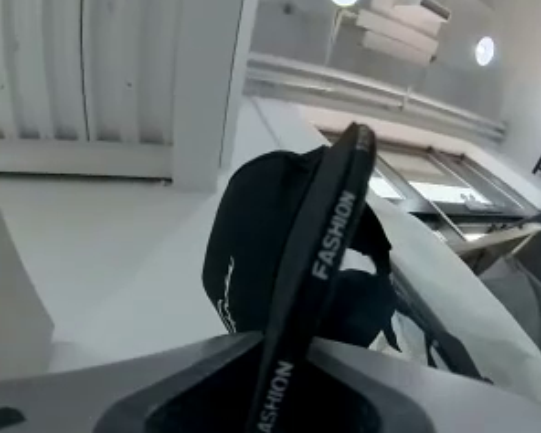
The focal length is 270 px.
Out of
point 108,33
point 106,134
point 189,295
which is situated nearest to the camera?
point 189,295

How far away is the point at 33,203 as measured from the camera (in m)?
1.032

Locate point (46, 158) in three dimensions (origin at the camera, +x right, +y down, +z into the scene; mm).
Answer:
(-1133, -284, 1160)

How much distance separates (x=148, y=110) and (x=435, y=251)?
143.8cm

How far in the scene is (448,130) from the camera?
13.790 feet

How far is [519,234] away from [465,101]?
5791mm

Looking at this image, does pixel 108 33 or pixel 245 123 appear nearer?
pixel 108 33

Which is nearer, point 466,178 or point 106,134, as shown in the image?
point 106,134

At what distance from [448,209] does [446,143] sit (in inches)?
105.09

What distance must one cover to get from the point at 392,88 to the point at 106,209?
4078 mm

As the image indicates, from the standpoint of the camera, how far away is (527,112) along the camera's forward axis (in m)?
3.819

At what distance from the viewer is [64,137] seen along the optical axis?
1288 mm

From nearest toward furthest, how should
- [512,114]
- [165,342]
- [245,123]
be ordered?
[165,342], [245,123], [512,114]

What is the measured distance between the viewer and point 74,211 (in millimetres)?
1063

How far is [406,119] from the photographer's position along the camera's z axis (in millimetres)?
3918

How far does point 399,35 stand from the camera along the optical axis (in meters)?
3.527

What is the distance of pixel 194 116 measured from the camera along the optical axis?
3.797 ft

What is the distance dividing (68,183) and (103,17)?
81.8 cm

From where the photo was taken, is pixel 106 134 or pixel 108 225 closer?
pixel 108 225

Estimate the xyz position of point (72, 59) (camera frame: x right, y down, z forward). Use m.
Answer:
(-0.972, -0.755, 1.062)

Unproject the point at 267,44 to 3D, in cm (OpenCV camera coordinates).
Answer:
(-4.8, -247.2, 356.5)

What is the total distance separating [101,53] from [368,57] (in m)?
3.901

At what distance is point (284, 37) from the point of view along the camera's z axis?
355.0 centimetres
